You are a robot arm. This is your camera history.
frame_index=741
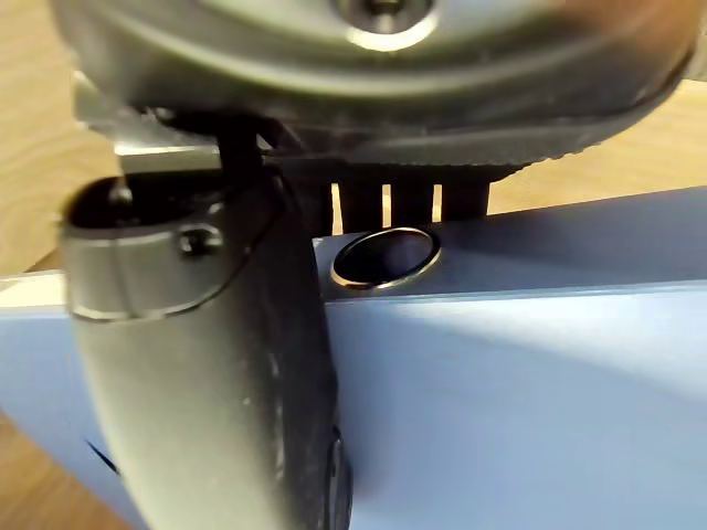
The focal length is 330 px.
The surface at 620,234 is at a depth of 0.077 m.
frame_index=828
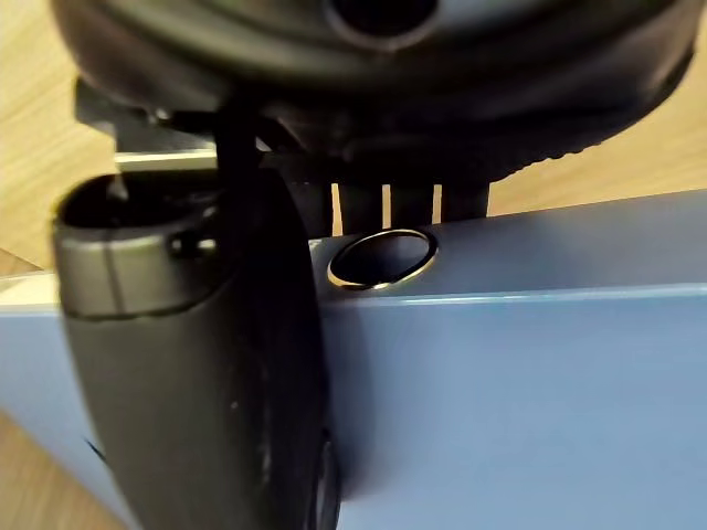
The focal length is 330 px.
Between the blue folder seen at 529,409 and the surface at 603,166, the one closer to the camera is the blue folder seen at 529,409.
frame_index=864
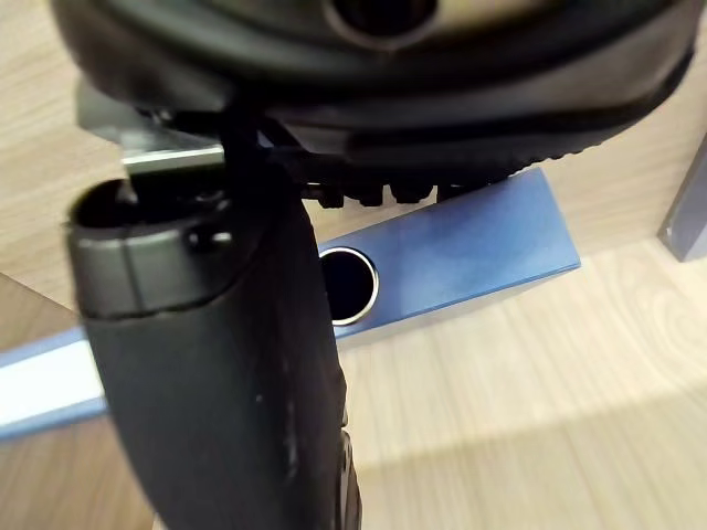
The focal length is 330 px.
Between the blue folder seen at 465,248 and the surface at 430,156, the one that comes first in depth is the surface at 430,156.
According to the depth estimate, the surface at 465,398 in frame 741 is 0.080 m from the camera.
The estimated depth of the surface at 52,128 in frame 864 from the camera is 0.189 m.
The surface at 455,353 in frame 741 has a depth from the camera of 0.074 m.
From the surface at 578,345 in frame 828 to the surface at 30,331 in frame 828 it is 0.147 m.
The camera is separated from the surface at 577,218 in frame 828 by 0.080 m.
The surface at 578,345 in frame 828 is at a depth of 0.063 m.
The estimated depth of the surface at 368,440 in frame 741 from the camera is 0.094 m.
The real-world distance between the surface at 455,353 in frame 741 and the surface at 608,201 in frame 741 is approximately 0.062 m.
